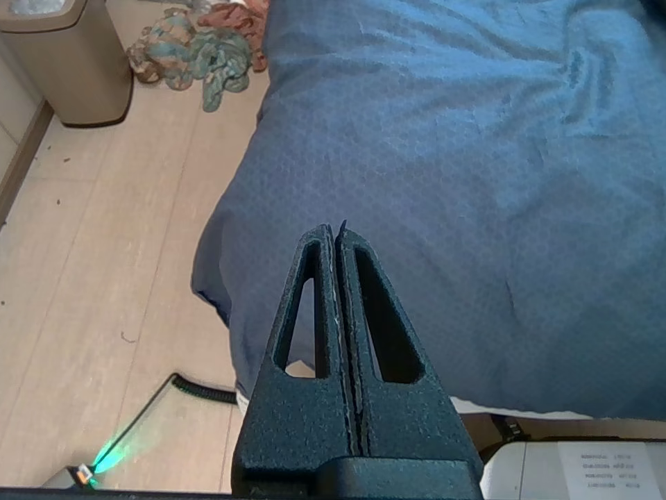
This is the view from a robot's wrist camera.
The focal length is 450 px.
### Could you estimate how far the floor at (x=78, y=278) is from the camera in mm? Format: JSON
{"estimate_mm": 1031}

### The surface at (x=80, y=107) vs the surface at (x=590, y=132), which is nearer the lens? Format: JSON
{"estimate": "surface at (x=590, y=132)"}

### distance from camera to the surface at (x=198, y=119) in mm? Format: JSON
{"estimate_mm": 1273}

